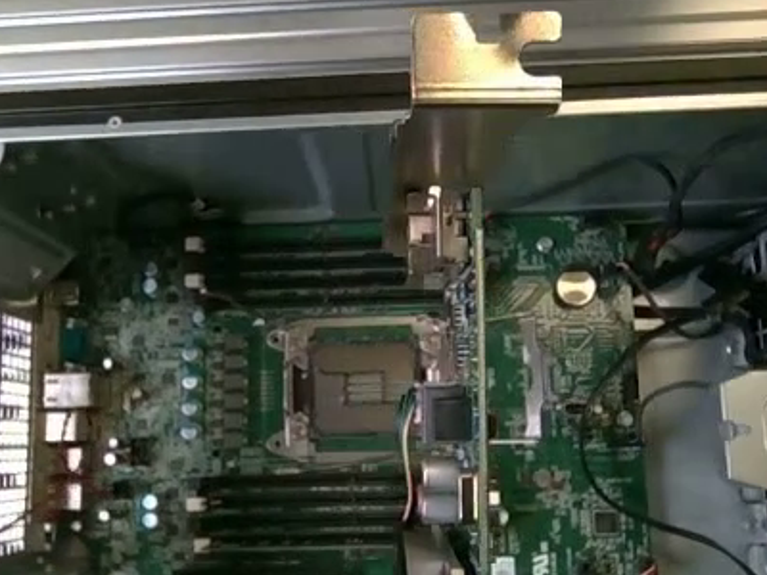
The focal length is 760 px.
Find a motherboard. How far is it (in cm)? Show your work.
Pixel: (278, 386)
Edges: (79, 478), (576, 464)
Span in pixels = √((576 − 79)² + (478 − 464)²) = 497 px
Actual span ≈ 25.9 cm
Distance = focal length × actual span ÷ span in pixels = 760 × 25.9 ÷ 497 = 39.6 cm
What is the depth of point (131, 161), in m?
0.31
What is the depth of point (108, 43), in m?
0.46
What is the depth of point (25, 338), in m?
0.37
